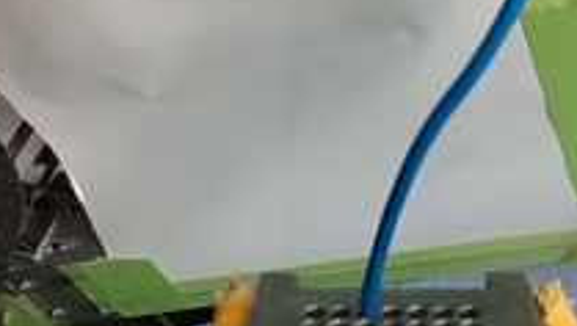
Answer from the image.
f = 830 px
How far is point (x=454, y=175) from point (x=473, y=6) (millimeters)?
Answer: Around 93 mm.
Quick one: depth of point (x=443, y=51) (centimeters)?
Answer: Around 31 cm.
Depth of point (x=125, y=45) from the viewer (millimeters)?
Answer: Around 367 mm.
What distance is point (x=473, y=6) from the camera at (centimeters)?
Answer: Around 30 cm.
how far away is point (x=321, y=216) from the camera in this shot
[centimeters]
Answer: Around 41 cm.
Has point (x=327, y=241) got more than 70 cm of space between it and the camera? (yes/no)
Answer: No.
